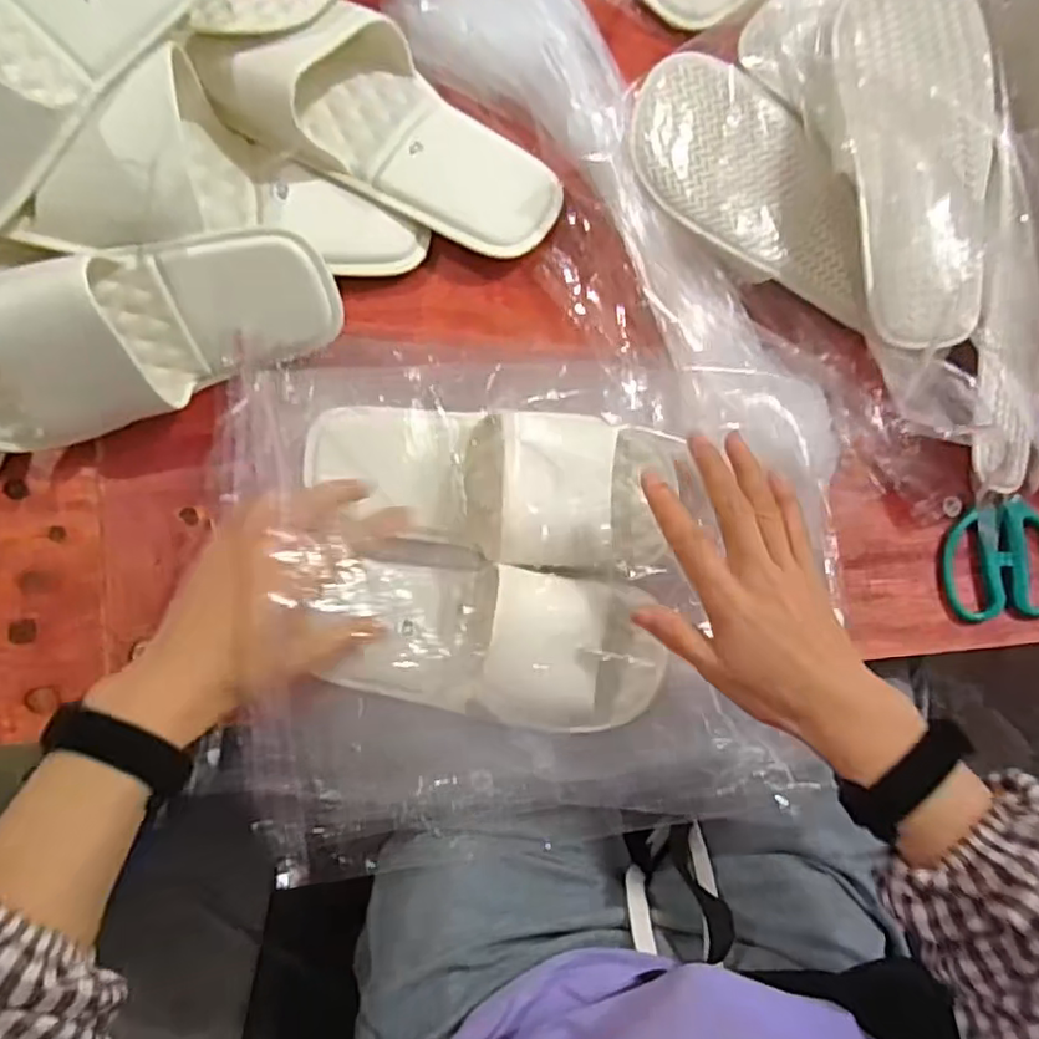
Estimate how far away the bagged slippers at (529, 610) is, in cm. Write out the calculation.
Edge pixels: (219, 463), (836, 463)
True span ≈ 38.1 cm
Span in pixels = 836 − 219 = 617 px
Focal length ≈ 780 px
Distance from the camera = focal length × true span ÷ span in pixels = 780 × 38.1 ÷ 617 = 48.2 cm
